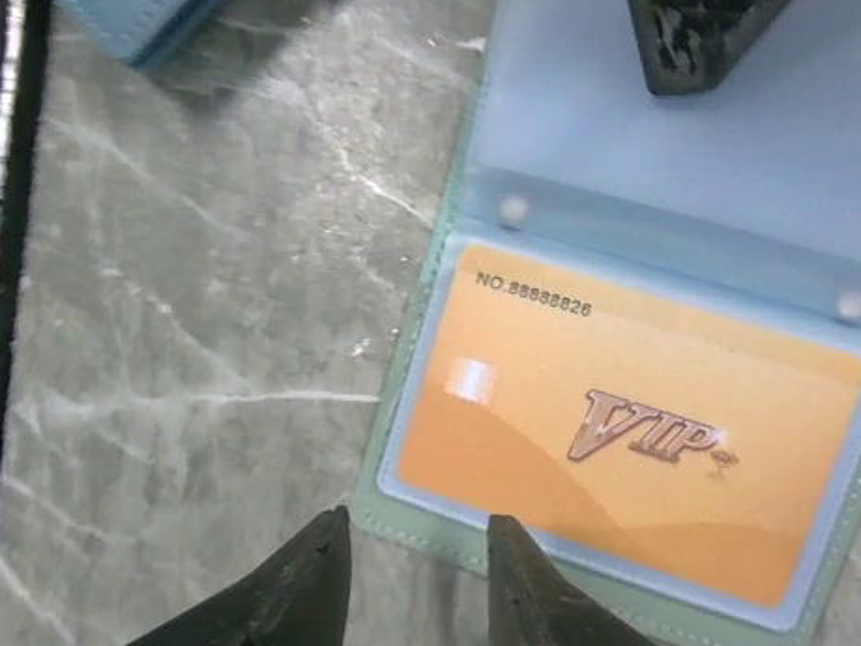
how wide the orange card is?
[A] 7.9 centimetres
[B] 5.4 centimetres
-> B
How long would a straight line from the card holder at x=685, y=266 to the orange card at x=626, y=418 be?
[A] 6.6 centimetres
[B] 3.3 centimetres
-> B
What's the span of the orange card along its longest direction?
[A] 8.7 centimetres
[B] 39.9 centimetres
[C] 4.0 centimetres
[D] 18.6 centimetres
-> A
